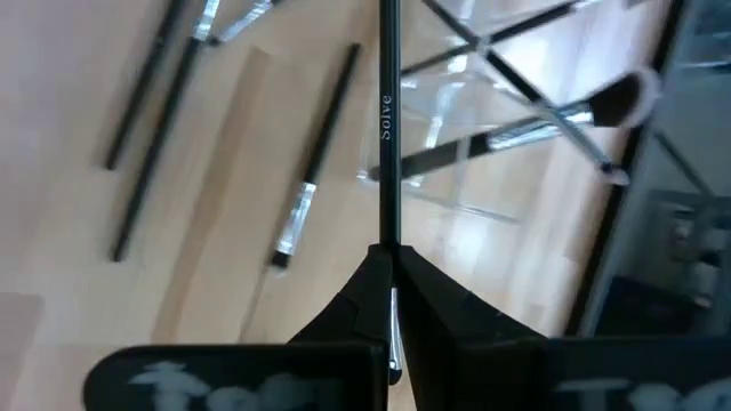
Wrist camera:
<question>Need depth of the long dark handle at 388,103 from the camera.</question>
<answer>About 98 mm</answer>
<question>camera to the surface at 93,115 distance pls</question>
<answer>About 150 mm</answer>
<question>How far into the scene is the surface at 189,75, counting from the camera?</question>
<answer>About 166 mm</answer>
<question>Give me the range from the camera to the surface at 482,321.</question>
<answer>About 64 mm</answer>
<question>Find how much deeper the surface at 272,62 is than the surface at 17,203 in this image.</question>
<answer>About 44 mm</answer>
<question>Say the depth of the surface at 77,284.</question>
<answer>About 157 mm</answer>
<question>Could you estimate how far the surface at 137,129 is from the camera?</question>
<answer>About 159 mm</answer>
